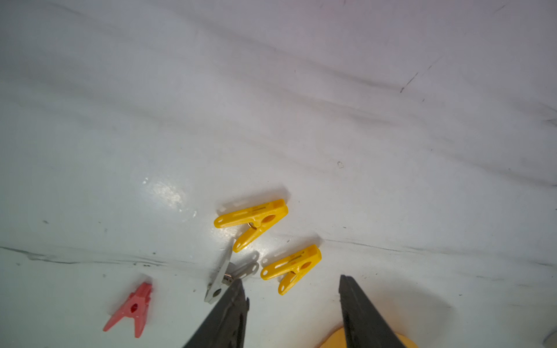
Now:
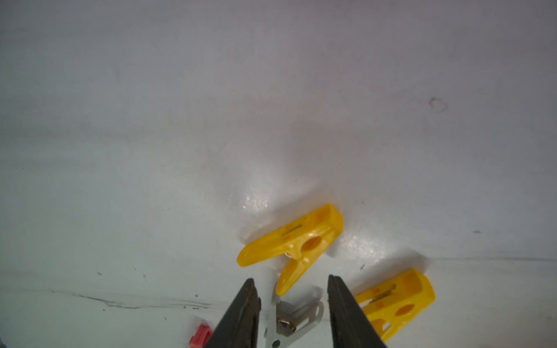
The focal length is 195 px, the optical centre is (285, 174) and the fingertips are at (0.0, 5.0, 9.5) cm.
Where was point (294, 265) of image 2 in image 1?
[251, 232]
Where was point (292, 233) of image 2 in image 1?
[258, 211]
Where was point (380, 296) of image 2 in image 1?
[295, 258]
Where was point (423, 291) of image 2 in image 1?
[317, 254]
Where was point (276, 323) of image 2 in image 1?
[222, 275]
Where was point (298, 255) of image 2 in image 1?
[258, 225]
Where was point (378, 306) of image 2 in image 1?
[292, 263]
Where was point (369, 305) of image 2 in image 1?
[288, 263]
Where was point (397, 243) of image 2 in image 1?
[310, 228]
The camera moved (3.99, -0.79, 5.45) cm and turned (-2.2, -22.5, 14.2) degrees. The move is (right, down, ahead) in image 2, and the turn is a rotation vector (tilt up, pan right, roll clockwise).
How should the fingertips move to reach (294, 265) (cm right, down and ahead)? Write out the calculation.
Same point in image 1: (251, 232)
Lens distortion: small
Corrected for the turn = (251, 232) rotated by (2.2, 22.5, -14.2) degrees = (343, 222)
Parallax in x = 343 - 294 = 49 px
Pixels from centre = 343 - 285 = 58 px
Depth = (focal length * move right - pixels from centre * move ahead) / parallax = (195 * 3.99 - 58 * 5.45) / 49 = (778.05 - 316.1) / 49 = 461.95 / 49 = 9.4 cm
Right of the camera ≈ 0.5 cm
Down from the camera ≈ 4.1 cm
Offset = (right, down, depth) - fingertips = (0.5, 4.1, 9.4) - (0.0, 5.0, 9.5) = (0.5, -0.9, -0.1) cm
Would the fingertips close on that exact spot? yes
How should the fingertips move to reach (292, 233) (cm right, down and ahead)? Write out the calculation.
Same point in image 1: (258, 211)
Lens distortion: small
Corrected for the turn = (258, 211) rotated by (2.2, 22.5, -14.2) degrees = (344, 200)
Parallax in x = 344 - 292 = 52 px
Pixels from centre = 344 - 285 = 59 px
Depth = (focal length * move right - pixels from centre * move ahead) / parallax = (195 * 3.99 - 59 * 5.45) / 52 = (778.05 - 321.55) / 52 = 456.5 / 52 = 8.8 cm
Right of the camera ≈ 0.3 cm
Down from the camera ≈ 2.5 cm
Offset = (right, down, depth) - fingertips = (0.3, 2.5, 8.8) - (0.0, 5.0, 9.5) = (0.3, -2.5, -0.7) cm
Would the fingertips close on that exact spot? no
